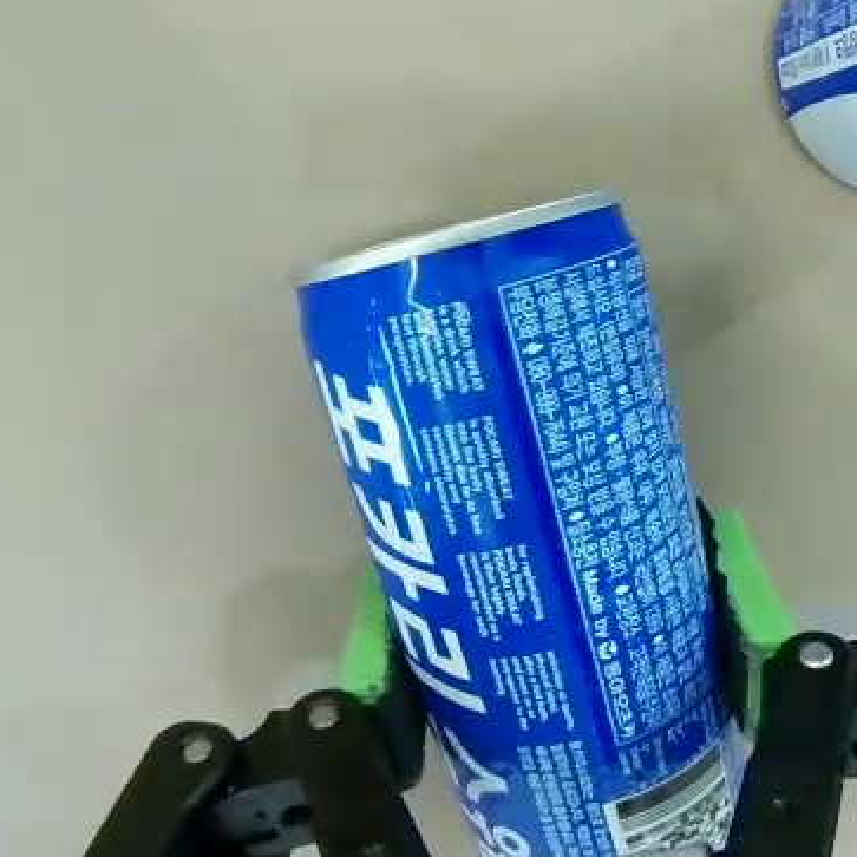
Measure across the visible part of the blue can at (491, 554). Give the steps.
Real size ≈ 4.7 cm
Edges: (381, 580), (694, 509)
Size in the image = sqrt((694 - 381)^2 + (580 - 509)^2) = 321 px
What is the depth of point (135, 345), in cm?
15.5
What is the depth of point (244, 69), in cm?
14.9
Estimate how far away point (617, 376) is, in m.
0.112
